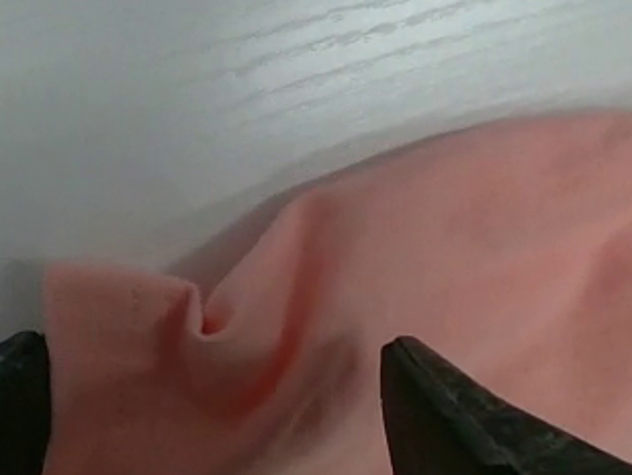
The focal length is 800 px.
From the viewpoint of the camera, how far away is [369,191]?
16.8cm

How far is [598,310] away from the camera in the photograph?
0.631 ft

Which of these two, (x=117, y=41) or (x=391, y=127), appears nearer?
(x=117, y=41)

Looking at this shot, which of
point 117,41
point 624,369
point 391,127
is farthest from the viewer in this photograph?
point 624,369

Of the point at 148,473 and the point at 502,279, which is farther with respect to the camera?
the point at 502,279

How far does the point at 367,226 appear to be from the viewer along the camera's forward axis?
169mm

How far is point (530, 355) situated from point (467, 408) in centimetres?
9.1

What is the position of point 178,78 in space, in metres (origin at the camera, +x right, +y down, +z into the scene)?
(-0.026, -0.030, 0.151)

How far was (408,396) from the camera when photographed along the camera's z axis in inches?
4.59

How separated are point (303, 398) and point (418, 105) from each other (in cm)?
6.6

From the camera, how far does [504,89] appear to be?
0.175 m

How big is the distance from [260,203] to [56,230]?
4.0cm

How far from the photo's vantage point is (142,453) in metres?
0.160

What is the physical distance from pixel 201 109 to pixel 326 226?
35 mm

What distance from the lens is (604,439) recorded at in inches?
7.87

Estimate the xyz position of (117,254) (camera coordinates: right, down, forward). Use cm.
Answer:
(-3.8, 0.3, 15.2)

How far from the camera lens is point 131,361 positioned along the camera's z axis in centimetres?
15.5

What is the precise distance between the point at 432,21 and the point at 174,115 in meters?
0.057

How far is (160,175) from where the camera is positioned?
0.153 metres

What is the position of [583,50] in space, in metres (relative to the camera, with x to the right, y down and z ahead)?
(0.058, -0.041, 0.181)

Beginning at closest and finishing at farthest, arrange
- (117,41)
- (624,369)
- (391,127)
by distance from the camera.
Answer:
(117,41) → (391,127) → (624,369)

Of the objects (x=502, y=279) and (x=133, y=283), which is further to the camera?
(x=502, y=279)
